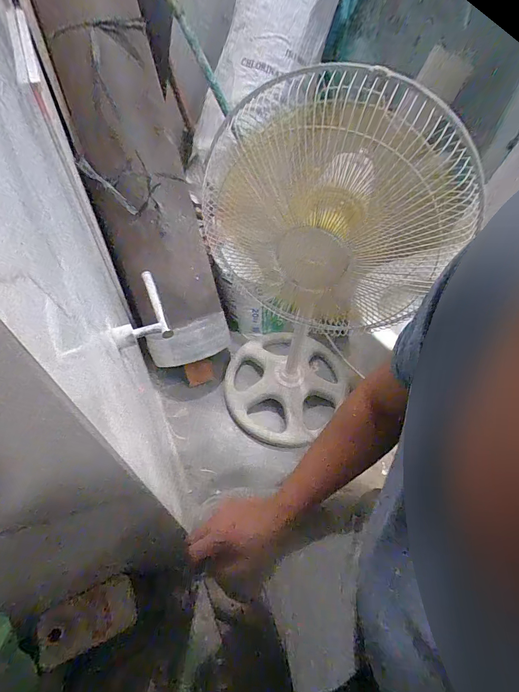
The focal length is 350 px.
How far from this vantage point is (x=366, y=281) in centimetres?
68.1

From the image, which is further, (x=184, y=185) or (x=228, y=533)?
(x=184, y=185)

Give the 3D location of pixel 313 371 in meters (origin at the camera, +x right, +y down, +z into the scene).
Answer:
(0.186, 0.088, 1.199)

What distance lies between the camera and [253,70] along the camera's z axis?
1087mm

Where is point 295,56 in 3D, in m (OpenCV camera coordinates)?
(0.118, -0.946, 1.137)

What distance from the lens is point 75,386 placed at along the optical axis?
101.1 cm

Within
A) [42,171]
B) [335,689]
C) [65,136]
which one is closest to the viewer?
[335,689]

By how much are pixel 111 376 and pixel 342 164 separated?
88.5cm

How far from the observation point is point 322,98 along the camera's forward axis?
457mm

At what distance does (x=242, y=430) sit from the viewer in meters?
1.101

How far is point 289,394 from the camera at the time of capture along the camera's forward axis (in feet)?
3.710

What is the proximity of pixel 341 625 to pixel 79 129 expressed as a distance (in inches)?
45.67

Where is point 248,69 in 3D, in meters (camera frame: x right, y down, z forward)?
(-0.035, -0.853, 1.073)

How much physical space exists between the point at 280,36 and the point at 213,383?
1.104 m

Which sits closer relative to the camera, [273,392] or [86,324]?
[86,324]

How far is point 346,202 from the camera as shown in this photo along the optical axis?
56.0 cm

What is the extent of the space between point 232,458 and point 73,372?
534 millimetres

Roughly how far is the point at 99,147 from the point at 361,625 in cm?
112.2

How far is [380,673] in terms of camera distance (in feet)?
1.336

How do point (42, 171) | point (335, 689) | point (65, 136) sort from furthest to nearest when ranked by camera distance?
point (65, 136)
point (42, 171)
point (335, 689)

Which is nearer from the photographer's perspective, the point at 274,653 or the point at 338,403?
the point at 274,653

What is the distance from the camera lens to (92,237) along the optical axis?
88.4 cm

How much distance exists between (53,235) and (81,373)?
0.395 metres
